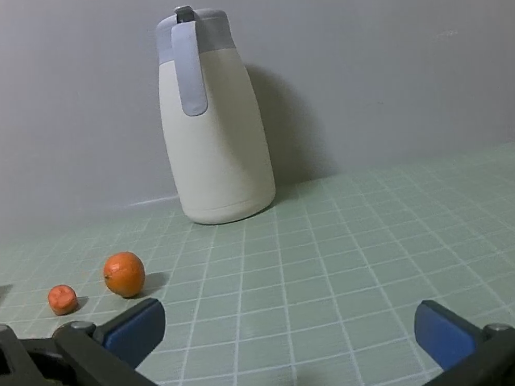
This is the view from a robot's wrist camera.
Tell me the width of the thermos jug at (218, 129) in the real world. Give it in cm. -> 12.3 cm
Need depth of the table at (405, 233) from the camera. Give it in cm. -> 36.9 cm
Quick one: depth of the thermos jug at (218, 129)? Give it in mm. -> 437 mm
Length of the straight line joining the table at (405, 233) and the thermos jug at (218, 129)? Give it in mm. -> 239 mm
